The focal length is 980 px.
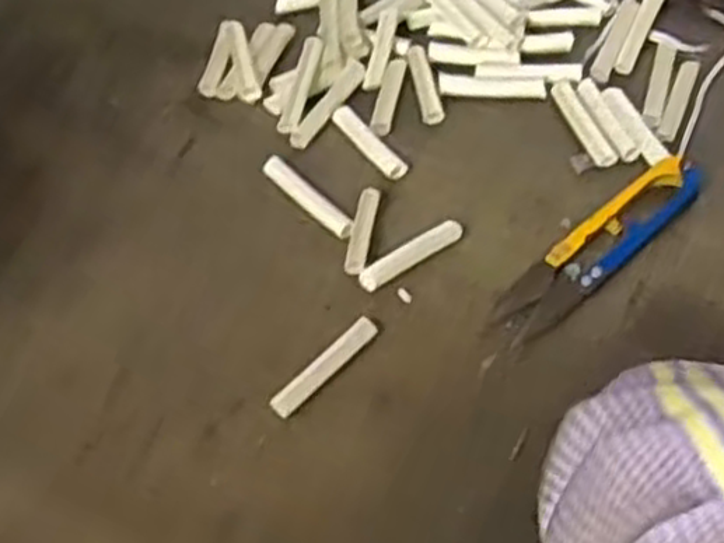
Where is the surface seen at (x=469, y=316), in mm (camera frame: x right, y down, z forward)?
(38, 16, 340)

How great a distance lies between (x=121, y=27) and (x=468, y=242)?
0.644 ft

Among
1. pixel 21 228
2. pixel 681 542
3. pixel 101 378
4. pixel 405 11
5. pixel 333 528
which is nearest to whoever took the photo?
pixel 681 542

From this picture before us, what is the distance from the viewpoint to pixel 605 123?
1.236ft

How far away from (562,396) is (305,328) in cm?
9.0

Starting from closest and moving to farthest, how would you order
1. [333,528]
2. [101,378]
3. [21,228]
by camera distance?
[333,528]
[101,378]
[21,228]

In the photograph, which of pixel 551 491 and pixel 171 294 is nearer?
pixel 551 491

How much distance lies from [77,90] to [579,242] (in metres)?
0.221

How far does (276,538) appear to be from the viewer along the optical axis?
0.972ft

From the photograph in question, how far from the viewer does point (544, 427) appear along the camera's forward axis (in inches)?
12.19

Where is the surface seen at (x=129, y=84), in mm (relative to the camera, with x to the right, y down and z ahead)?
(-99, -80, 417)

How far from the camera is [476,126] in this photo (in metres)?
0.392

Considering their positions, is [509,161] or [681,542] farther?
[509,161]

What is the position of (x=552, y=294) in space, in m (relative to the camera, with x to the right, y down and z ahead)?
(0.066, 0.008, 0.338)

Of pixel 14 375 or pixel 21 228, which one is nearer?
pixel 14 375

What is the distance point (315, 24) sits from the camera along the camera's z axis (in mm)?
420

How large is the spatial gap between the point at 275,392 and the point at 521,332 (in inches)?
3.37

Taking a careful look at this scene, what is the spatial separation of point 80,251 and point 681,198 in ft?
0.729

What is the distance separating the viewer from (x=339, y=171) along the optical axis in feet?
1.246

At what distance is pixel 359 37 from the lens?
0.405 meters

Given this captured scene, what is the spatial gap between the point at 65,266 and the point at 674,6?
269mm

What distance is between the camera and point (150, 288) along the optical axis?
355mm

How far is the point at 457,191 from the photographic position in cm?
37.0
